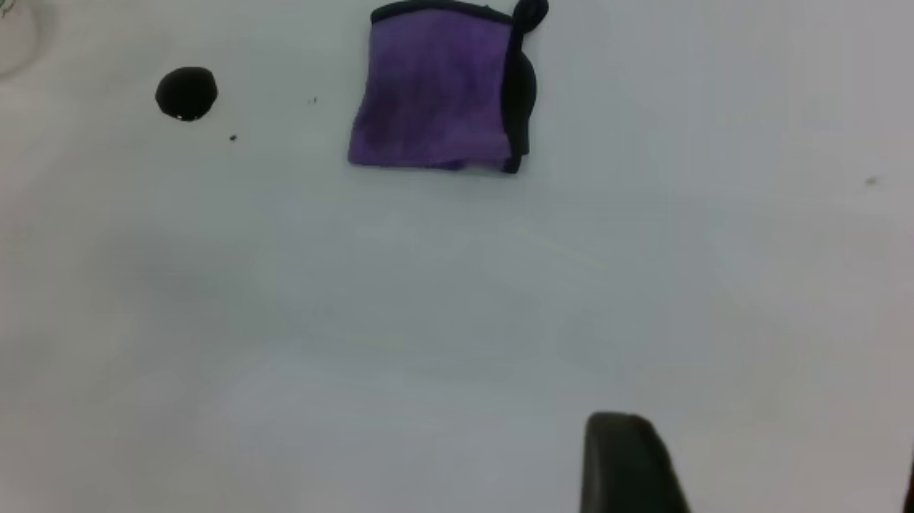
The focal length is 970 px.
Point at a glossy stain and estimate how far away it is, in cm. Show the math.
Location: (185, 94)
Edges: (157, 93), (217, 93)
Span in pixels = 217 - 157 = 60 px
Real span ≈ 3.8 cm
Distance from the camera = focal length * real span / span in pixels = 970 * 3.8 / 60 = 61.4 cm
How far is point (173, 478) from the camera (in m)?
0.48
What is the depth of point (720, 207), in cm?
54.9
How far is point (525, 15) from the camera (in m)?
0.63
